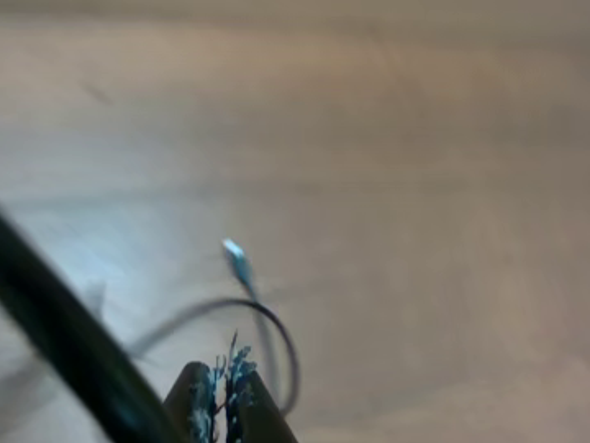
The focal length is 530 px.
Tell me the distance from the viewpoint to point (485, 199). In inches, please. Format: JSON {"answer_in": 23.5}
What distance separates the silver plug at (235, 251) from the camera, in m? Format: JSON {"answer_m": 0.447}
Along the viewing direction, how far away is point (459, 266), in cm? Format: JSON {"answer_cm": 55.8}
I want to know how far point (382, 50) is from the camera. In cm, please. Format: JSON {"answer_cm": 58.0}
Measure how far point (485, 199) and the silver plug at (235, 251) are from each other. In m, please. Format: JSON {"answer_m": 0.298}
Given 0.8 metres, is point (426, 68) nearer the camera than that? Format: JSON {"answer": true}
